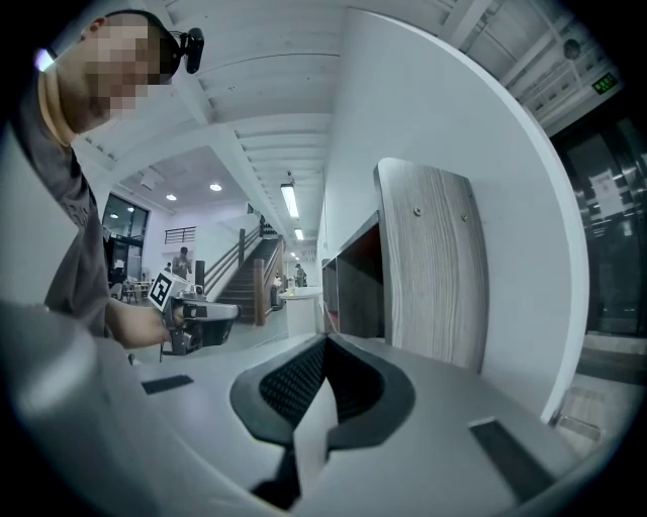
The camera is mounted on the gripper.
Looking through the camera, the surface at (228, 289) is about 3.8 m away.
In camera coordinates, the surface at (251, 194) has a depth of 2.4 m.
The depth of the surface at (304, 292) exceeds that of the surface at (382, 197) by 1.5 m.
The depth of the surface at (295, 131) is 1.5 m.
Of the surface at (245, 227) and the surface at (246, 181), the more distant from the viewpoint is the surface at (245, 227).
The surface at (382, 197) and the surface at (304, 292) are 1.5 m apart.
